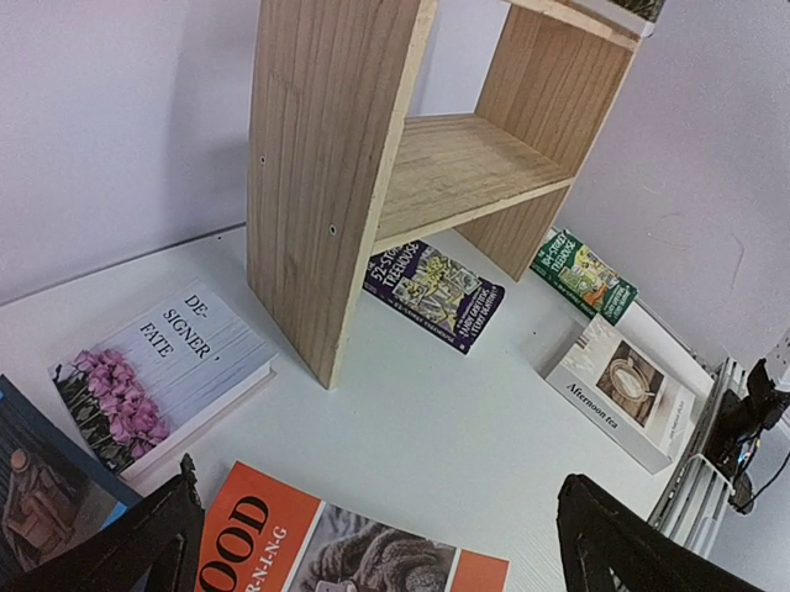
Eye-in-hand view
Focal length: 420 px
Operator: After spinning the image a full circle, would the orange book at (x=273, y=537) lie right or left of centre?
Robot: Left.
Operator: Which way would a fan aimed from the orange book at (x=273, y=537) at the flower-cover book at (x=141, y=389) push the air, left or right as seen by the camera?
Robot: Left.
Operator: Which side should I shove the flower-cover book at (x=141, y=389) from, left or right, so it slides out of the frame across the closer side edge?
Robot: Right.
